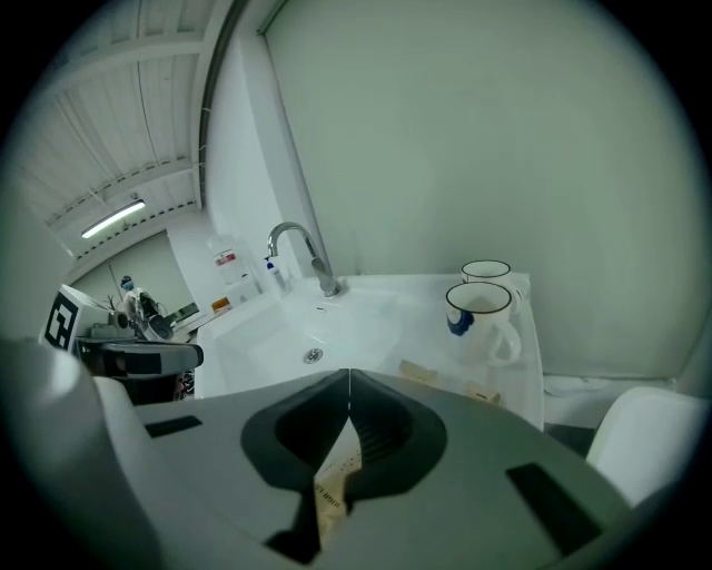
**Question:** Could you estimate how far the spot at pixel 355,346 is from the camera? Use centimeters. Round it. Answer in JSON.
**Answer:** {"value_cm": 45}

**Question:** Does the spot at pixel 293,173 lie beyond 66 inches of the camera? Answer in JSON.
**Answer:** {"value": false}

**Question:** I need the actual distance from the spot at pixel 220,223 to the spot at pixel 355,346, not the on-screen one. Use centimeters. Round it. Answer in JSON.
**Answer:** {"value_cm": 261}

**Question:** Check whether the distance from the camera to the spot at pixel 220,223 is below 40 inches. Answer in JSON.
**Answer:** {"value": false}

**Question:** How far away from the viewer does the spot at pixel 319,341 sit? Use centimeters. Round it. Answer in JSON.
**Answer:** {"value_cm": 56}

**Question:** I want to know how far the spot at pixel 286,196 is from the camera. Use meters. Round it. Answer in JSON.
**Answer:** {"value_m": 0.68}

